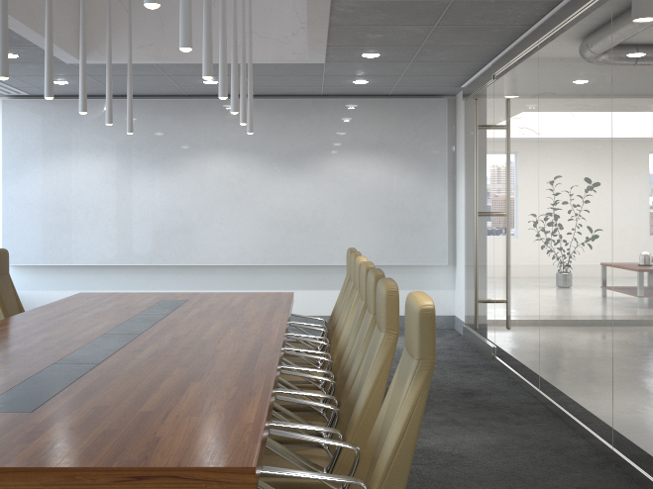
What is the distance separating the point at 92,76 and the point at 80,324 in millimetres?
5300

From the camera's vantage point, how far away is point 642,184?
567 cm

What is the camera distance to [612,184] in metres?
6.23

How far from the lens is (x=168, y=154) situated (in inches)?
509

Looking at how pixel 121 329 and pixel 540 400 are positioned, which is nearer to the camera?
pixel 121 329

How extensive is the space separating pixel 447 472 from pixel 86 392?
9.10 ft

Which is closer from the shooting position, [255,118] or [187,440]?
[187,440]

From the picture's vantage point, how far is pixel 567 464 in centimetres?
619

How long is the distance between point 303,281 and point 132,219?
8.90ft

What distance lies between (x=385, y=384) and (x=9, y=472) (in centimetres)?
198

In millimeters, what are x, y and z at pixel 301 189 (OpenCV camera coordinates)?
(-368, -816, 12985)

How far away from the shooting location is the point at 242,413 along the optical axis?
3788 millimetres

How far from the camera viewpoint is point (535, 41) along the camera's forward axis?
26.9 ft

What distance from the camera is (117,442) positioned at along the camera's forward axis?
330cm

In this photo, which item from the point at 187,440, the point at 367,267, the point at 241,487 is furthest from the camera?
the point at 367,267

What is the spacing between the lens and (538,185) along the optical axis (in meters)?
8.25

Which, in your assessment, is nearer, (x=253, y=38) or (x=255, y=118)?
(x=253, y=38)

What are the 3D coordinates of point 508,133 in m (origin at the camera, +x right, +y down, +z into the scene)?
(1.96, -1.20, 9.47)

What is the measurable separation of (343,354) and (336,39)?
376cm

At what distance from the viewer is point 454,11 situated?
759cm

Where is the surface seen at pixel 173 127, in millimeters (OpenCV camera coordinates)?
(-2261, -1740, 12923)

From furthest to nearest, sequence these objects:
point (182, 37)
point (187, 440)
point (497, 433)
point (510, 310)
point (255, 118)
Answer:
1. point (255, 118)
2. point (510, 310)
3. point (497, 433)
4. point (182, 37)
5. point (187, 440)

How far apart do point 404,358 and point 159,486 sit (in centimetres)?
134
